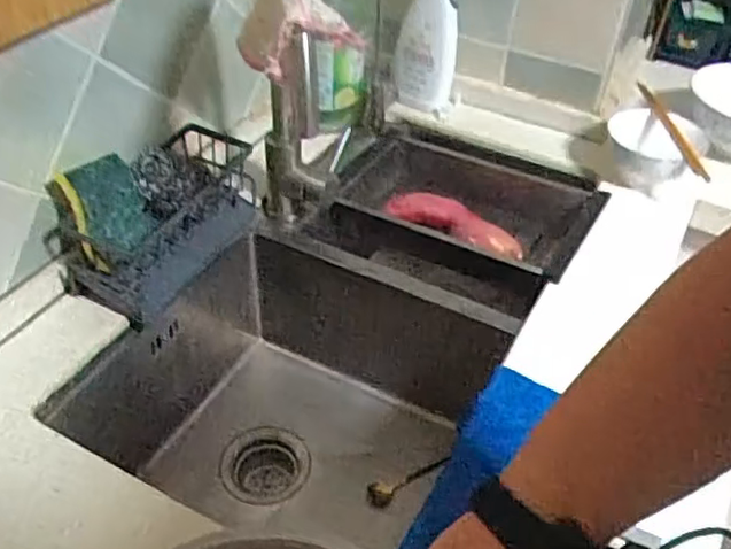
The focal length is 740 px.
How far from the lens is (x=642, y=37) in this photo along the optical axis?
1247mm

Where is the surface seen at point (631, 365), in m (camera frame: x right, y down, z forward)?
(0.139, 0.048, 0.389)

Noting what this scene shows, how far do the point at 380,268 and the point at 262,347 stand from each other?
0.854ft

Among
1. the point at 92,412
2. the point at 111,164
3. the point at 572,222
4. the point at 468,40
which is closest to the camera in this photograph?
the point at 111,164

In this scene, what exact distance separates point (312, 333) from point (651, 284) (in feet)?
1.598

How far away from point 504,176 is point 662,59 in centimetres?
44.1

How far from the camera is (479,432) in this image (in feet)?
2.377

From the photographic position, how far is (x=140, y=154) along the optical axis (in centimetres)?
81.4

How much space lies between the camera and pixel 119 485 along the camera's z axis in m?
0.647

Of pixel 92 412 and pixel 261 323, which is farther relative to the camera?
pixel 261 323

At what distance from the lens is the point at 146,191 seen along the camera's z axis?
2.677 feet

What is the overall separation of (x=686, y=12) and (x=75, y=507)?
1148mm

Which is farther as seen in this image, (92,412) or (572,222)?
(572,222)

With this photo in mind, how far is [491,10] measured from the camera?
108.3 centimetres

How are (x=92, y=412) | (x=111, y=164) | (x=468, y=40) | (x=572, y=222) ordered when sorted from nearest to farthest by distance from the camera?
(x=111, y=164) < (x=92, y=412) < (x=572, y=222) < (x=468, y=40)

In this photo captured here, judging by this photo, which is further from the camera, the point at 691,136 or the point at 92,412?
the point at 691,136

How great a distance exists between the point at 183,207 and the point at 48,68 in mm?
205

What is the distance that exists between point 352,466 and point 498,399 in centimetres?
26.7

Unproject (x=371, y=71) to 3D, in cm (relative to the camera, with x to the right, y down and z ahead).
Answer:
(0.8, -28.9, 106.1)

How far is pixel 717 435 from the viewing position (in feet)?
1.252

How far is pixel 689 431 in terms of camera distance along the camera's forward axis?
38.4 centimetres

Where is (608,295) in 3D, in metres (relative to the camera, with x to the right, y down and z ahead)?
(0.353, 0.031, 1.078)

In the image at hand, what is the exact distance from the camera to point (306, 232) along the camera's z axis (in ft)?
3.173
